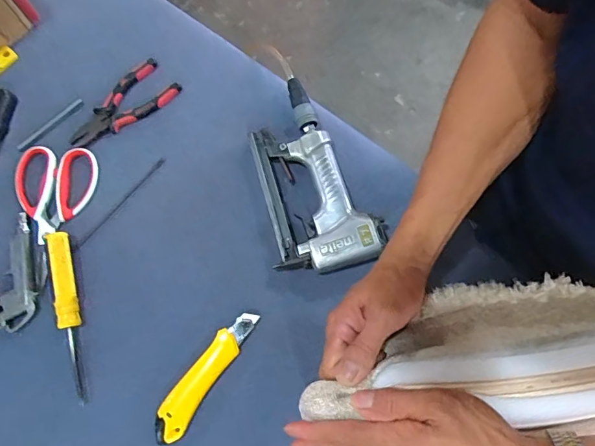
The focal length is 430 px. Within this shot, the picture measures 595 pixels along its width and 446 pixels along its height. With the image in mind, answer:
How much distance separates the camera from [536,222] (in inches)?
15.39

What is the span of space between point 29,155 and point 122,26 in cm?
24.2

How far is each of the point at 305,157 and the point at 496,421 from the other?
35.5 cm

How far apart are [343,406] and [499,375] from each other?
119 millimetres

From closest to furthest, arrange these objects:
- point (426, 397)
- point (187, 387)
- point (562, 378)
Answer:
point (426, 397) → point (562, 378) → point (187, 387)

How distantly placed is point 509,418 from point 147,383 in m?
0.373

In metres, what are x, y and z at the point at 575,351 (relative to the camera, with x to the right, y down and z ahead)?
(0.211, 0.098, 0.330)

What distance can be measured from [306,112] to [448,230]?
263 mm

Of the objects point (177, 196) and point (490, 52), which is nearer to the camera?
point (490, 52)

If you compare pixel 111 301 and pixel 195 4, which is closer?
pixel 111 301

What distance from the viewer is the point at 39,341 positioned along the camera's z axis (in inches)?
20.11

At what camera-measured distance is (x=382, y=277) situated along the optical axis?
357mm

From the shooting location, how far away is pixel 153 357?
49.9cm

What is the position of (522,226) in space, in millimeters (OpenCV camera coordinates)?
(212, 3, 410)

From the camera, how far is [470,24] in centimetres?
143.9

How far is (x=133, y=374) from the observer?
0.497 m

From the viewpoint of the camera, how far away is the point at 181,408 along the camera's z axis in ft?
1.586

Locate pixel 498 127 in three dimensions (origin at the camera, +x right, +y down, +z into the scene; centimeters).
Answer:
(16.0, -7.6, 34.5)

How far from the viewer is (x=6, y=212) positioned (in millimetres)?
552

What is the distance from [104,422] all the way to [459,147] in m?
0.470

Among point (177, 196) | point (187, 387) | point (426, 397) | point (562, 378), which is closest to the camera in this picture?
point (426, 397)

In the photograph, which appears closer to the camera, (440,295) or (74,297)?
(440,295)

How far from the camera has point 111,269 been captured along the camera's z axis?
527 millimetres
